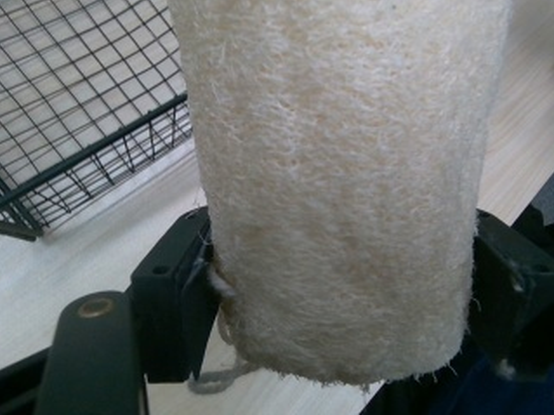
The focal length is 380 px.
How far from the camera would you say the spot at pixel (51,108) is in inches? 8.7 inches.
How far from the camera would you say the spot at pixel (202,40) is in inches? 2.0 inches.
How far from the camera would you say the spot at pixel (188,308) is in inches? 2.8 inches.
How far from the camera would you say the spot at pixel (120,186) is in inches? 8.9 inches.
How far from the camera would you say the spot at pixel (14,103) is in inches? 8.6 inches.
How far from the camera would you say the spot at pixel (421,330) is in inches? 2.5 inches.
